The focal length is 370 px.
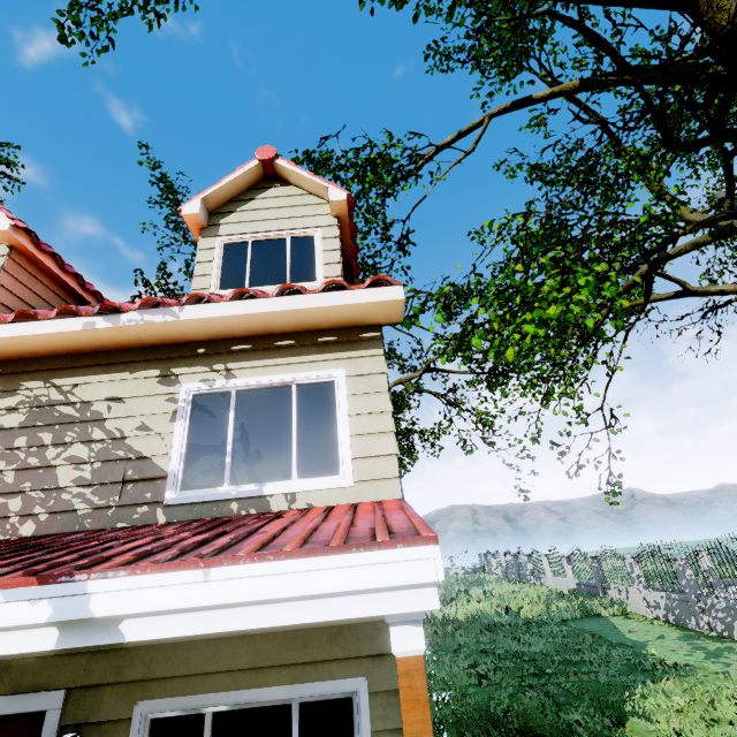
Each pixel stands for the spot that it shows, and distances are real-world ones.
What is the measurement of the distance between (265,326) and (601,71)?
23.3 m

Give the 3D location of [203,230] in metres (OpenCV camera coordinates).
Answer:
(-2.53, -2.11, 5.65)

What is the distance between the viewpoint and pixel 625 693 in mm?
8391

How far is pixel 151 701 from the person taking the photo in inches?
125

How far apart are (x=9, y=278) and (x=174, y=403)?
3738mm

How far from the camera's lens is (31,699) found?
3191 millimetres

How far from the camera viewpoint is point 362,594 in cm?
179

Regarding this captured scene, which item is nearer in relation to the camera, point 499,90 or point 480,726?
point 480,726

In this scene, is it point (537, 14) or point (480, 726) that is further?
point (480, 726)

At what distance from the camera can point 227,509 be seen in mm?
3850

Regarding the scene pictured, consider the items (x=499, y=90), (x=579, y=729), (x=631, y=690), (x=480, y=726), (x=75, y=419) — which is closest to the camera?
(x=75, y=419)

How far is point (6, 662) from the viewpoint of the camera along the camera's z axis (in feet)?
10.9

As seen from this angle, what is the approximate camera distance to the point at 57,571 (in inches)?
73.1

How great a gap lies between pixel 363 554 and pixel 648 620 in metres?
20.0

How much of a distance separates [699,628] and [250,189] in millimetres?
19720

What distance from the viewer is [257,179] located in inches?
239

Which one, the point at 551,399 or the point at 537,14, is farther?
the point at 551,399

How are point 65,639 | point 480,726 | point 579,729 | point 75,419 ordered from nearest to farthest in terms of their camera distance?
point 65,639, point 75,419, point 579,729, point 480,726

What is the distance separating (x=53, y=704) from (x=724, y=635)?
18073mm

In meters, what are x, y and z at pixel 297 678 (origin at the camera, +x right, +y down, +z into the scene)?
(-0.62, 2.71, 3.21)

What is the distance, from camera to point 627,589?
16.9 meters

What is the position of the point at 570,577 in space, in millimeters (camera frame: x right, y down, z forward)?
(11929, 12336, 21750)

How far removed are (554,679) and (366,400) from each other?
10673 mm
